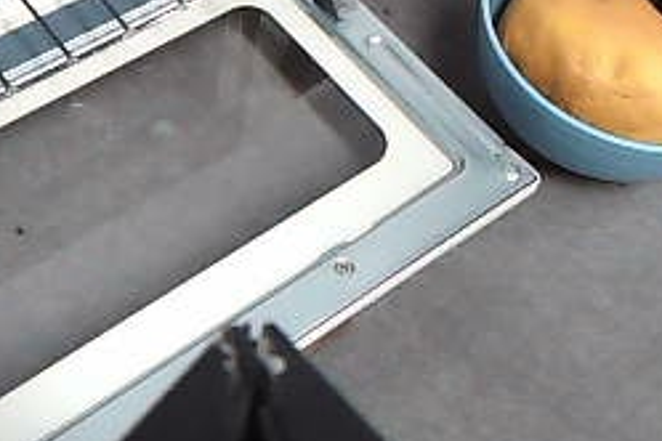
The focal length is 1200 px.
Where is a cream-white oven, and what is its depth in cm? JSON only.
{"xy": [3, 147], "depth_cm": 47.8}
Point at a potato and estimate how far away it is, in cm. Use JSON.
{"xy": [594, 46], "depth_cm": 46.2}
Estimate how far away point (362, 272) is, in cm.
41.0
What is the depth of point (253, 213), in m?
0.47
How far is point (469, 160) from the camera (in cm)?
44.4
